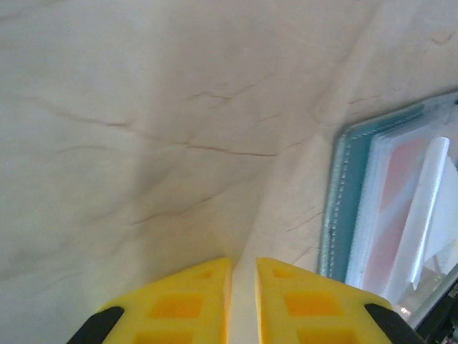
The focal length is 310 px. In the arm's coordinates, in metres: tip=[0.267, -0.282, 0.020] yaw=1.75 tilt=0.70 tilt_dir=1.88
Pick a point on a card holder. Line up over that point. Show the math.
Card holder: pixel (380, 151)
Going straight down, the gripper lands at: (235, 267)
Error right in the image ~ 0.057 m
Error up in the image ~ 0.027 m
Image right, in the arm's axes = (cos(yaw), sin(yaw)) = (cos(1.75), sin(1.75)) = (-0.178, 0.984)
Image up, in the arm's axes = (-sin(yaw), cos(yaw)) = (-0.984, -0.178)
Move = error right * image right + error up * image up = 0.057 * (-0.178, 0.984) + 0.027 * (-0.984, -0.178) = (-0.037, 0.051) m
New position = tip + move = (0.267, -0.282) + (-0.037, 0.051) = (0.230, -0.231) m
Distance to move = sqrt((-0.037)**2 + 0.051**2) = 0.063 m
Lined up before moving (within 0.02 m)? 0.063 >= 0.02, so no
